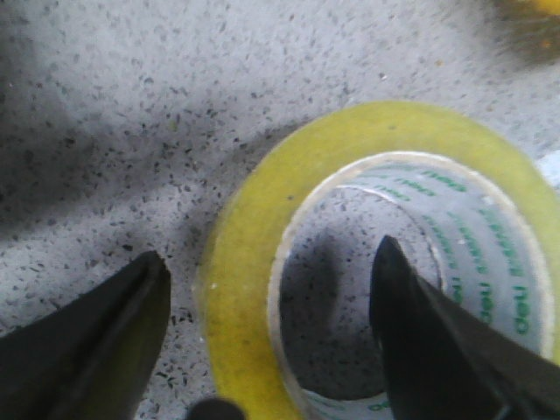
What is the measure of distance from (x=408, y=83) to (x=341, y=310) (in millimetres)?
95

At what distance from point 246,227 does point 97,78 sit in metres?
0.086

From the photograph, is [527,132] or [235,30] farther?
[527,132]

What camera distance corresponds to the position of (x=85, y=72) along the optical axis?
0.147 metres

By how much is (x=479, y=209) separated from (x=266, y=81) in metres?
0.087

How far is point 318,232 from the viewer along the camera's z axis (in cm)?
15.9

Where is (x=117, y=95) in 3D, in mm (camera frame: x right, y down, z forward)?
(-56, -33, 149)

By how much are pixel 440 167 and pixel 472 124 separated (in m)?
0.016

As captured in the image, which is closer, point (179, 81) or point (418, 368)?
point (418, 368)

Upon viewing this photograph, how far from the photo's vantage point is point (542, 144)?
19.0 cm

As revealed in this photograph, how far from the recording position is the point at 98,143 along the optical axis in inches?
5.71

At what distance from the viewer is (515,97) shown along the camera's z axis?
190 millimetres

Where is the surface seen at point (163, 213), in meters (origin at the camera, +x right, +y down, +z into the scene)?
(-0.040, 0.008, 0.147)

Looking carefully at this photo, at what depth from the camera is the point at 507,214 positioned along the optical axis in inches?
4.84

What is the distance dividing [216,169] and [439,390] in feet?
0.329

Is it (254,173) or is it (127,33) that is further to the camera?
(127,33)

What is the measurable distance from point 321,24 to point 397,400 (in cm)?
13.6

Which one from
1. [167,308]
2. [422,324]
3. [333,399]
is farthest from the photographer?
[333,399]

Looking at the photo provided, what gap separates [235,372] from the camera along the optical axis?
0.096m

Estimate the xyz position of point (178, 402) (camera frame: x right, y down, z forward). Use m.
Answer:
(-0.033, 0.068, 0.139)

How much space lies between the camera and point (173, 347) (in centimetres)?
14.1

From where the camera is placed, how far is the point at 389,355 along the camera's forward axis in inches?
4.12

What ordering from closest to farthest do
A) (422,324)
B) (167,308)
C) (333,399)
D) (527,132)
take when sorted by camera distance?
(422,324), (167,308), (333,399), (527,132)
